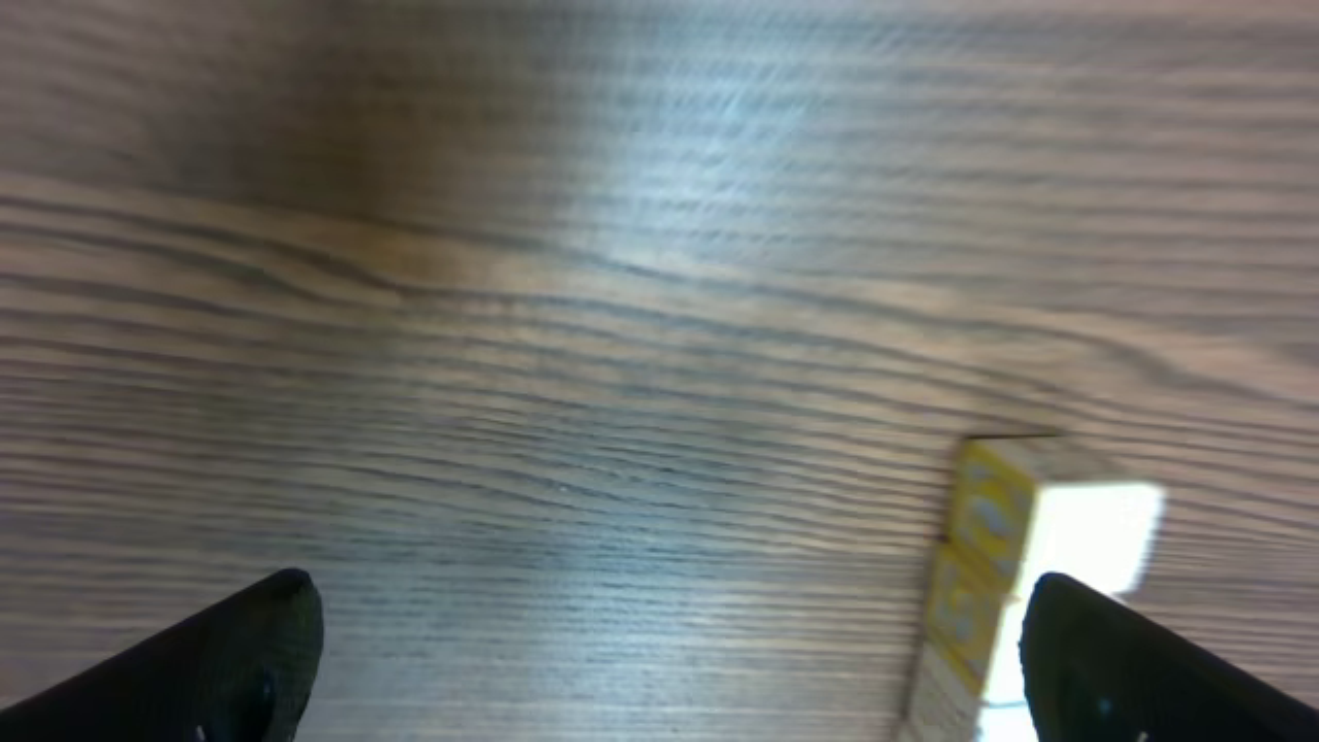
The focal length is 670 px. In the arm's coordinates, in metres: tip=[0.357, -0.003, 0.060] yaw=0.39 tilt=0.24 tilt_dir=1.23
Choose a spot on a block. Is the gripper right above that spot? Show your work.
Block: pixel (1056, 514)
Where the gripper would land: (614, 440)
Gap right in the picture ≈ 0.096 m
Gap up in the picture ≈ -0.011 m
Picture right, in the arm's axes = (cos(yaw), sin(yaw)) = (cos(0.39), sin(0.39)) = (0.925, 0.380)
Picture up, in the arm's axes = (-sin(yaw), cos(yaw)) = (-0.380, 0.925)
Move = gap right × picture right + gap up × picture up = 0.096 × (0.925, 0.380) + (-0.011) × (-0.380, 0.925) = (0.093, 0.026) m
New position = tip + move = (0.357, -0.003) + (0.093, 0.026) = (0.450, 0.023) m
Distance to move = √(0.093² + 0.026²) = 0.097 m
Lined up (within 0.02 m)? 0.097 ≥ 0.02, so no
